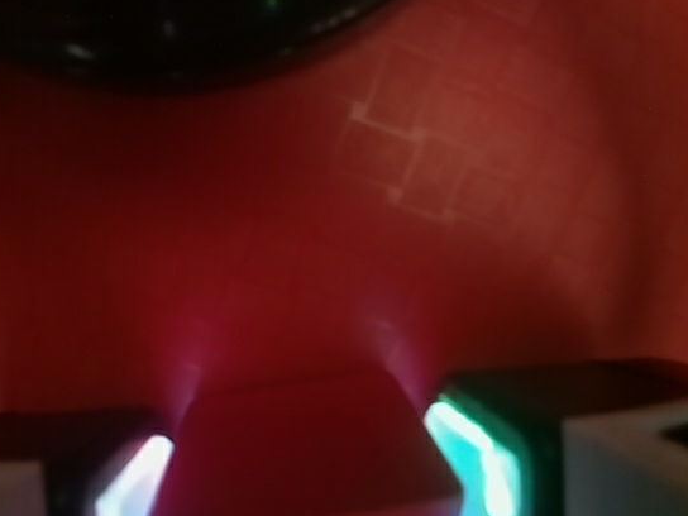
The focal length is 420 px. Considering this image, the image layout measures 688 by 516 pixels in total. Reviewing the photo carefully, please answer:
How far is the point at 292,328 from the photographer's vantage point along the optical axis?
0.060 metres

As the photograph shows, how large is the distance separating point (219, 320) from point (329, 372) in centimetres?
1.8

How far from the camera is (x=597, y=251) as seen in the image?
0.065m

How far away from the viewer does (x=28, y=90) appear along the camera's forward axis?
0.161ft

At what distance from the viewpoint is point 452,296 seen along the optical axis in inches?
2.46

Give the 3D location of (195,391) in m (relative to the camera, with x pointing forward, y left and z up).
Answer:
(0.059, 0.022, -0.020)

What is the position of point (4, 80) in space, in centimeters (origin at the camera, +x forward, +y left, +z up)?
(4.8, 4.4, 2.4)

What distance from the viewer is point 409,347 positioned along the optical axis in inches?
2.48

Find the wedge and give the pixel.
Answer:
[294, 459]

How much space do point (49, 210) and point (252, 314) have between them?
0.031 metres

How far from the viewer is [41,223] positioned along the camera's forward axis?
52mm

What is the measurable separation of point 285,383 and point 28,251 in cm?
4.1

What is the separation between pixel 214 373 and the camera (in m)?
0.059

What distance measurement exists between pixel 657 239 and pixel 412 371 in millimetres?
44

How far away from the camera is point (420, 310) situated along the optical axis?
0.062 metres
